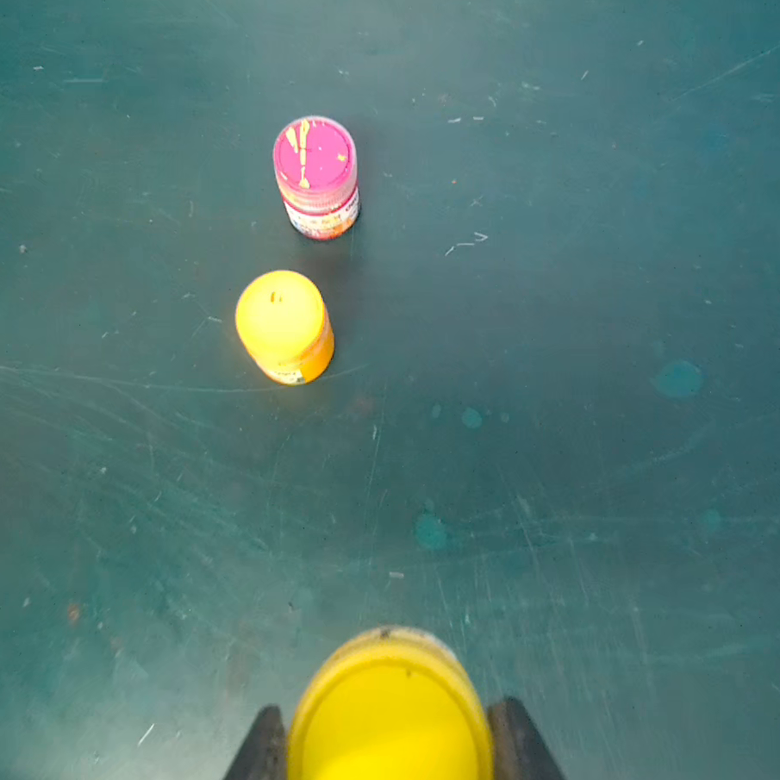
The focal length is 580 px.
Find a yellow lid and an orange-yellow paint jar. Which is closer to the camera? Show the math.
Yellow lid: pixel (391, 739), depth ≈ 8.8 cm
Orange-yellow paint jar: pixel (283, 320), depth ≈ 22.0 cm
Comparison: 8.8 < 22.0
Closer to the camera: yellow lid
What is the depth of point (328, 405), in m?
0.246
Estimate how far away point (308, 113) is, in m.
0.285
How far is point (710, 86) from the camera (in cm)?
28.3
